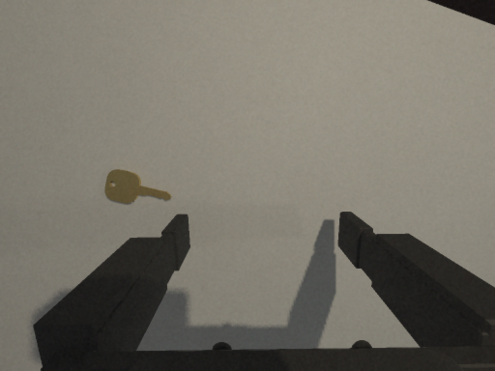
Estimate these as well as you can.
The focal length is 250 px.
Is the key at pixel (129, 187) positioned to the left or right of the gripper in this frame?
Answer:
Left.
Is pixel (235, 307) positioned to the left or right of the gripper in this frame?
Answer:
Left.
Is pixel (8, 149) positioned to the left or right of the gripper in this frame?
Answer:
Left.
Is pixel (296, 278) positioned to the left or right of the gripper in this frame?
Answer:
Right.
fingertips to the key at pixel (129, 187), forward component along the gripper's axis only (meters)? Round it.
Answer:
Roughly 0.01 m.
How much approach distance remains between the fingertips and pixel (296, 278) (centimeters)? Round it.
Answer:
1 cm in the pointing direction.
